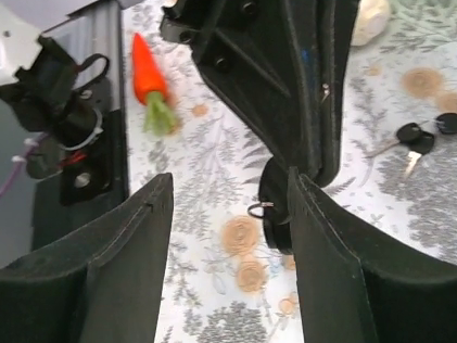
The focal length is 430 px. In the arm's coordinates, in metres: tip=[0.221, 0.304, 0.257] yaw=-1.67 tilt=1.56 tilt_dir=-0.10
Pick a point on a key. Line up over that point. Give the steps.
Key: pixel (423, 144)
Going straight down, the gripper lands at: (344, 340)
Error right in the picture ≈ 0.098 m
Error up in the picture ≈ 0.153 m
Picture right, in the arm's axes = (cos(yaw), sin(yaw)) = (cos(-1.67), sin(-1.67)) = (-0.099, -0.995)
Picture up, in the arm's axes = (-sin(yaw), cos(yaw)) = (0.995, -0.099)
Move = error right × picture right + error up × picture up = 0.098 × (-0.099, -0.995) + 0.153 × (0.995, -0.099) = (0.143, -0.113) m
New position = tip + move = (0.221, 0.304) + (0.143, -0.113) = (0.364, 0.191) m
Distance to move = √(0.143² + (-0.113)²) = 0.182 m
Lined up already (within 0.02 m)? 0.182 ≥ 0.02, so no
